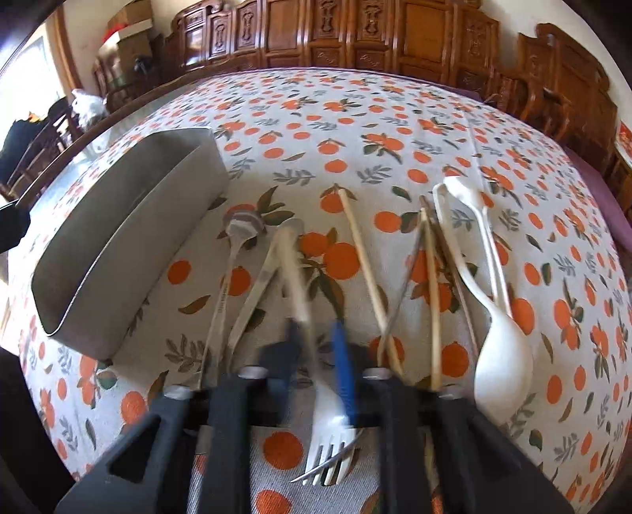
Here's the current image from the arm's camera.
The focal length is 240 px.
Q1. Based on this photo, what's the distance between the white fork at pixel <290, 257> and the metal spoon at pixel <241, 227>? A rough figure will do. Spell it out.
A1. forty-five millimetres

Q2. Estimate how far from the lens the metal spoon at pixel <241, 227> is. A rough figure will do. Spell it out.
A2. one hundred sixty-eight millimetres

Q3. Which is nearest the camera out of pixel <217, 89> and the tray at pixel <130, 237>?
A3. the tray at pixel <130, 237>

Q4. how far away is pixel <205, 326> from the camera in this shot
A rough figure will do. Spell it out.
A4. one hundred thirty-six millimetres

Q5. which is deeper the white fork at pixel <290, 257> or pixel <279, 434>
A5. the white fork at pixel <290, 257>

